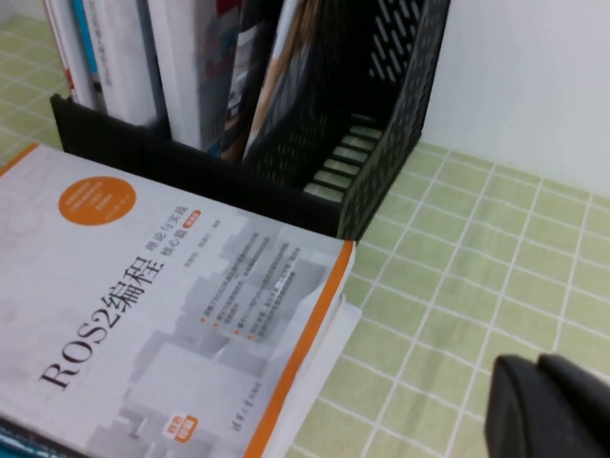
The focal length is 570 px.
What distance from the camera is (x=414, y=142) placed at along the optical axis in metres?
0.564

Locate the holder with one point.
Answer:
[381, 114]

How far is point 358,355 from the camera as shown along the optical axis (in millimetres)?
397

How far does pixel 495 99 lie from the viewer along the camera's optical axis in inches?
21.00

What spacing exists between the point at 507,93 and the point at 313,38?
0.197m

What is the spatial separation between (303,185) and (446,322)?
19.1 centimetres

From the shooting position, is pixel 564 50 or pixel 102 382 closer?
pixel 102 382

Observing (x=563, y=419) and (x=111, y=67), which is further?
(x=111, y=67)

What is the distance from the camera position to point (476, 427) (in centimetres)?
36.8

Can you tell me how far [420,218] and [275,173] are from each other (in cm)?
13.6

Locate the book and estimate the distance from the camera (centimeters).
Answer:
[162,314], 32.4 centimeters

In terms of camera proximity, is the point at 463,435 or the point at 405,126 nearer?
the point at 463,435

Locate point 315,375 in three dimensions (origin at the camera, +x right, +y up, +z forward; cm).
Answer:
(1.1, -8.9, 36.9)

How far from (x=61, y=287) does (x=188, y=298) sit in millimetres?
76

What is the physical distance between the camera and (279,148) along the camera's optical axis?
457 mm

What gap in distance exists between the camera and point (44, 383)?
297 mm

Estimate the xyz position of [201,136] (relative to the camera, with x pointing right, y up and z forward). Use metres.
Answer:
(-0.079, 0.081, 0.473)

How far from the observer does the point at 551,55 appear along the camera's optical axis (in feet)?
1.603

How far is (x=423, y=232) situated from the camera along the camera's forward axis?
489 millimetres
